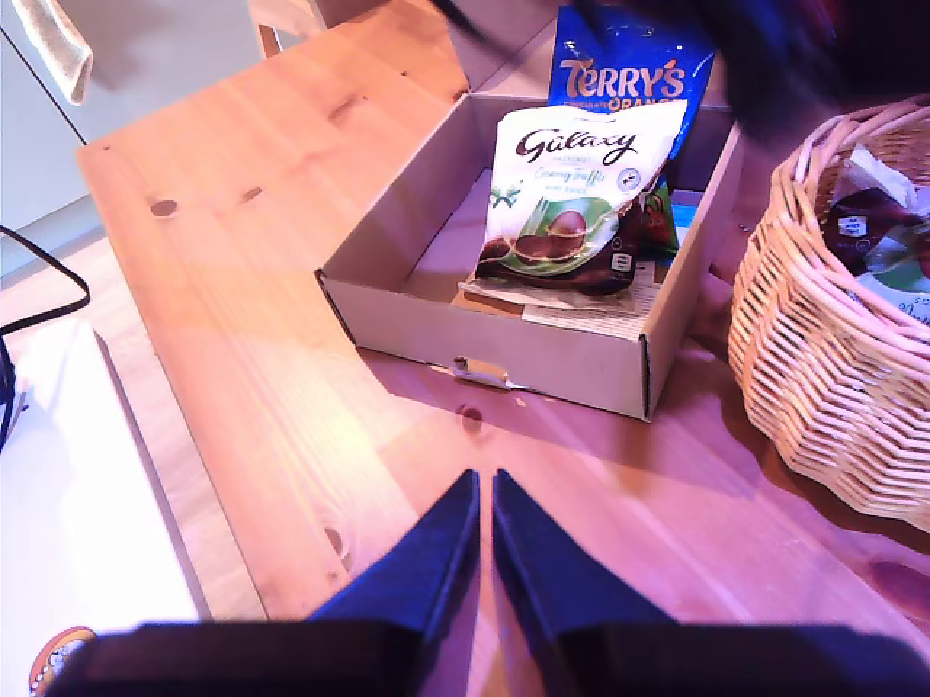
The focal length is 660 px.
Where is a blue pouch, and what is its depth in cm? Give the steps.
Position in the image: (644, 61)
Endpoints: (554, 56), (701, 99)
Size in pixels = sqrt((701 - 554)**2 + (99 - 56)**2) = 153 px
Real size ~ 10.1 cm
Distance from the camera = focal length * real size / size in pixels = 660 * 10.1 / 153 = 43.6 cm
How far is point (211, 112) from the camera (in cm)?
71.7
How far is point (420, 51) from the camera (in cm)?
70.8
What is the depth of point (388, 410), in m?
0.396
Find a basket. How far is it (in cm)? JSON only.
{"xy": [829, 359], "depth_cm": 24.2}
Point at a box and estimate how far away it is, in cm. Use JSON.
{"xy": [372, 272], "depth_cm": 42.2}
